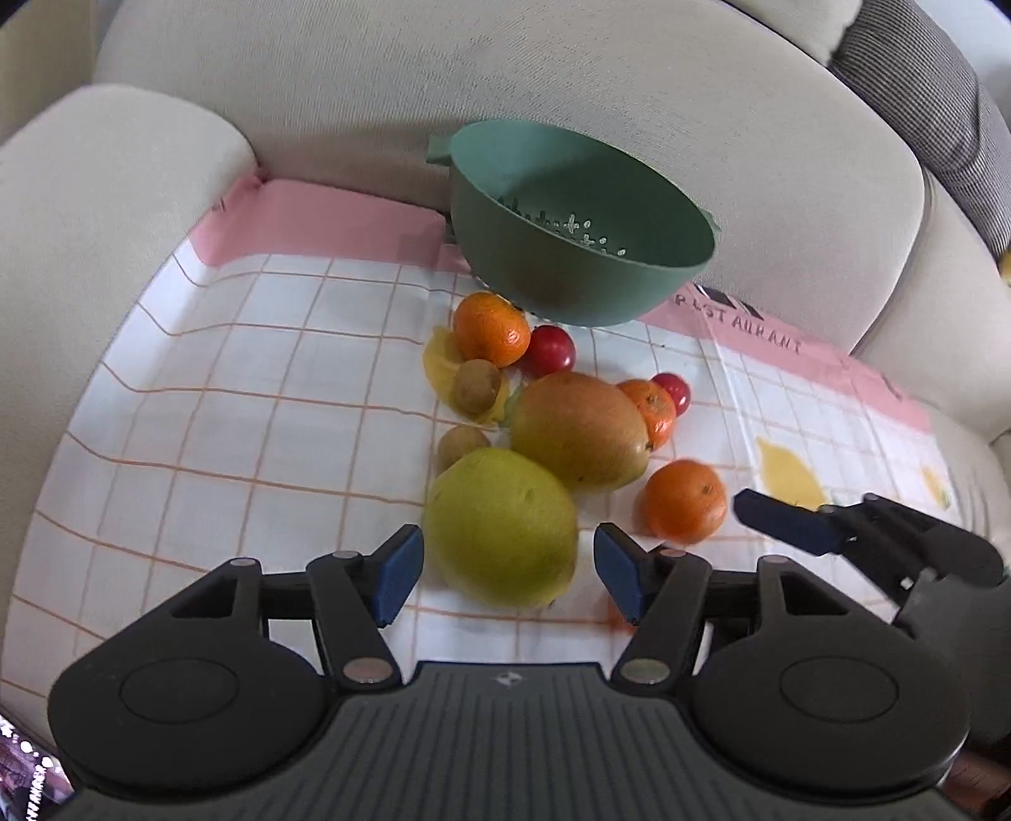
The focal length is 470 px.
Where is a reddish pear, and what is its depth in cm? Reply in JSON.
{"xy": [578, 429], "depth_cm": 21.3}
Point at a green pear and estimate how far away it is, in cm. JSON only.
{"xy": [502, 527], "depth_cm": 17.2}
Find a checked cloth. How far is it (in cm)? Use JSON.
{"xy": [253, 391], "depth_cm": 22.6}
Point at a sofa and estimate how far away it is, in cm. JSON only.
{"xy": [569, 82], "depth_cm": 31.2}
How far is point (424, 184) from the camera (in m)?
0.366
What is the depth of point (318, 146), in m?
0.336
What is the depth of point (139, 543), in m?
0.171
